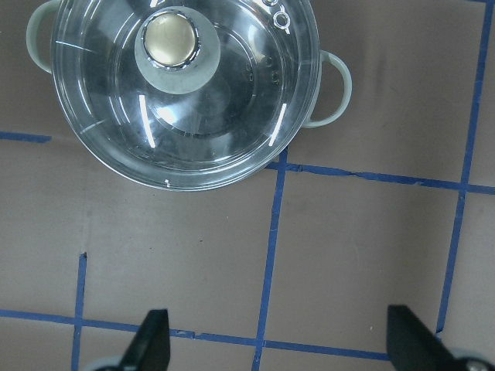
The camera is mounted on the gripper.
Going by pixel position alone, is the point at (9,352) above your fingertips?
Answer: no
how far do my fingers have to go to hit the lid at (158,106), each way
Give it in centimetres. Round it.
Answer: 12 cm to the left, then 12 cm up, then 27 cm forward
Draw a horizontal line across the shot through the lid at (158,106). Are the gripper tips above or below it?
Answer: below
